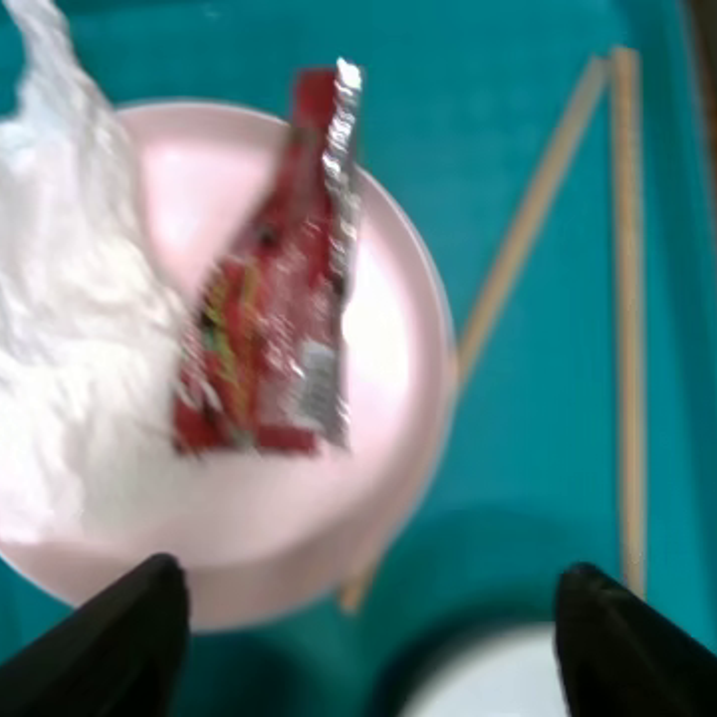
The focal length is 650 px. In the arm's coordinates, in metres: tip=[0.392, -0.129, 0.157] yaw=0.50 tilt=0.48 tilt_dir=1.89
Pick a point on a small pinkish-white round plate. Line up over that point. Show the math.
Small pinkish-white round plate: pixel (295, 518)
Where the gripper would land: (332, 455)
Error right in the image ≈ -0.013 m
Error up in the image ≈ -0.025 m
Image right, in the arm's axes = (cos(yaw), sin(yaw)) = (cos(0.50), sin(0.50)) = (0.878, 0.479)
Image up, in the arm's axes = (-sin(yaw), cos(yaw)) = (-0.479, 0.878)
Move = error right * image right + error up * image up = -0.013 * (0.878, 0.479) + (-0.025) * (-0.479, 0.878) = (0.001, -0.028) m
New position = tip + move = (0.392, -0.129) + (0.001, -0.028) = (0.393, -0.157) m
Distance to move = sqrt(0.001^2 + (-0.028)^2) = 0.028 m
Lined up before the move (within 0.02 m)? 0.028 >= 0.02, so no
